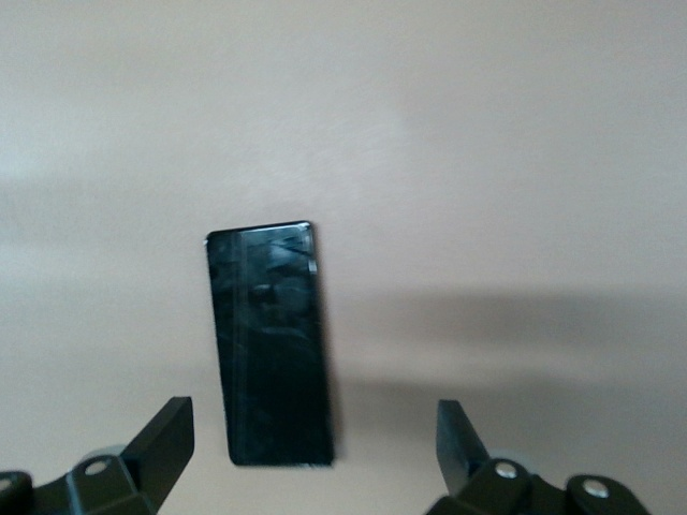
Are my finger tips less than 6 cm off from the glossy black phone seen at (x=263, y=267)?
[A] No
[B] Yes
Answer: [A] No
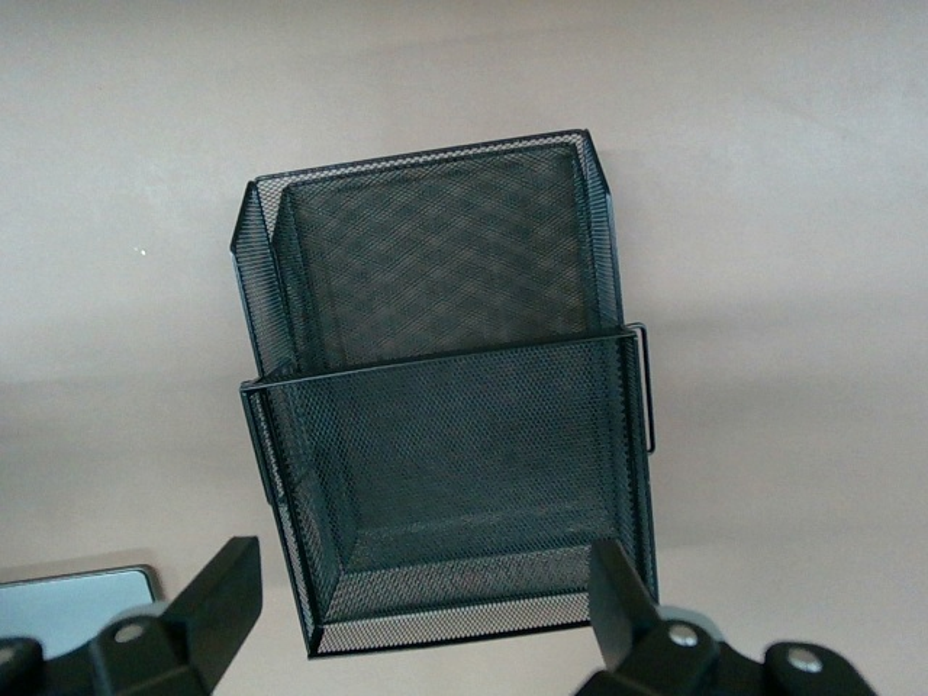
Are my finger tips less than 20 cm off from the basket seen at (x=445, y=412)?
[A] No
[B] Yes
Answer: [A] No
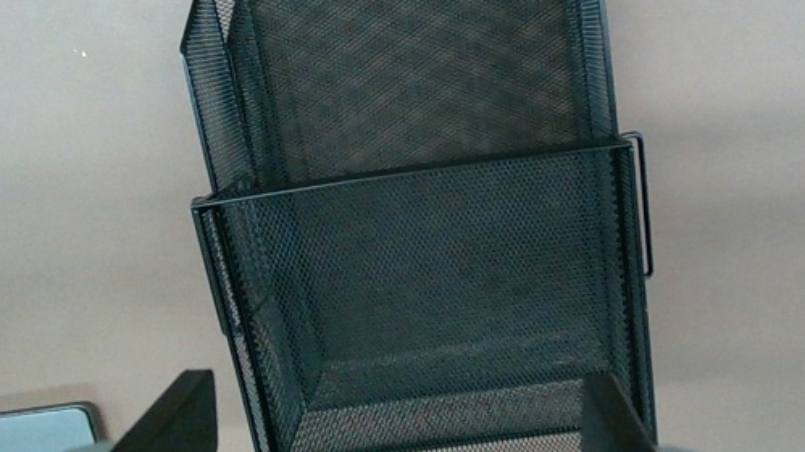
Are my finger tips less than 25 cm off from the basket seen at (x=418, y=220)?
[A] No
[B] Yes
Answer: [A] No
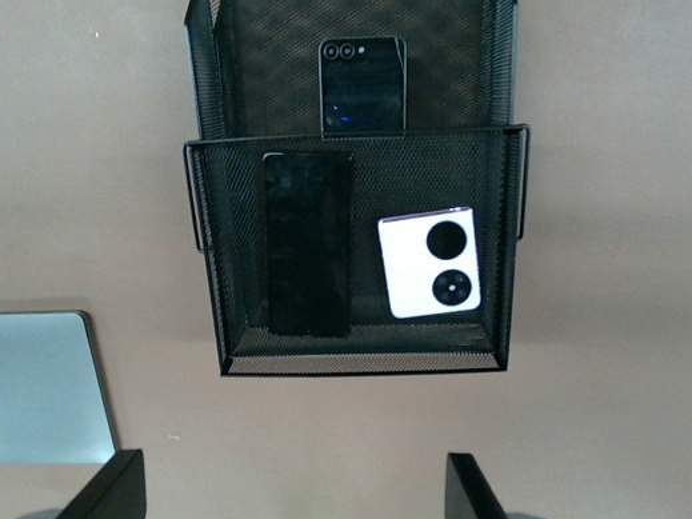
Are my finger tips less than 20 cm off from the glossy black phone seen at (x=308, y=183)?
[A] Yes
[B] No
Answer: [B] No
